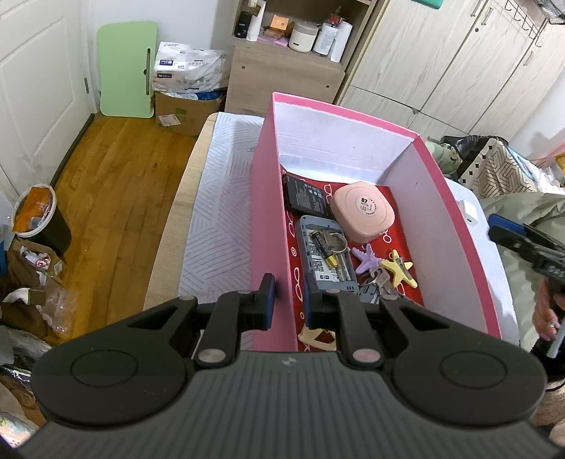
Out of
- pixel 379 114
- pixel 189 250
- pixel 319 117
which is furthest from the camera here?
pixel 379 114

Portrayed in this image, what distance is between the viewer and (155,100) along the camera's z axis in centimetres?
113.8

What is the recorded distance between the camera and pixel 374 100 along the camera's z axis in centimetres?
103.2

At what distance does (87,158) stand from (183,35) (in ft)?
2.67

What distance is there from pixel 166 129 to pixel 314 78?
845 mm

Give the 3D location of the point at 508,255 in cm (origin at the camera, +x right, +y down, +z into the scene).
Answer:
(56.0, 9.4, 48.8)

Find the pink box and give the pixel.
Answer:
[269,197]

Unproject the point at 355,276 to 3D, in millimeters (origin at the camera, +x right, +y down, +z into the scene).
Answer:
(72, 63, 272)

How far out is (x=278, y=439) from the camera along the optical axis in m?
0.04

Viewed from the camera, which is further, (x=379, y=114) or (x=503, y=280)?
(x=379, y=114)

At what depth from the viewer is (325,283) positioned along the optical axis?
243mm

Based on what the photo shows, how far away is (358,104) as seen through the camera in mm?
1054

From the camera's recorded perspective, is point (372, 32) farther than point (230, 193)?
Yes

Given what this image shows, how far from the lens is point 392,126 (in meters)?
0.31

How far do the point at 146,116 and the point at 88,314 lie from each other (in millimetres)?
1113

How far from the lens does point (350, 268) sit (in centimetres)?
27.6

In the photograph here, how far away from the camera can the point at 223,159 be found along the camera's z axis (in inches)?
12.96

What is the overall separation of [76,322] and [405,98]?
163.6 centimetres
